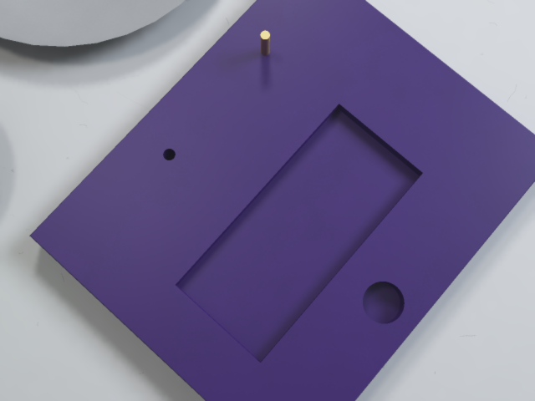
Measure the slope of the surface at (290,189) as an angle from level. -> approx. 0°
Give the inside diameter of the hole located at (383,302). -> approx. 2 centimeters
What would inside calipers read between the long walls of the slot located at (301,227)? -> approx. 5 centimeters
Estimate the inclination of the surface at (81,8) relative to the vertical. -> approx. 76°
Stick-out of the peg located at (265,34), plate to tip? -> approx. 2 centimeters
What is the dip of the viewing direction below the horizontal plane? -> approx. 79°
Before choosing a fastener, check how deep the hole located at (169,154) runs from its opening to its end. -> approx. 1 centimeter
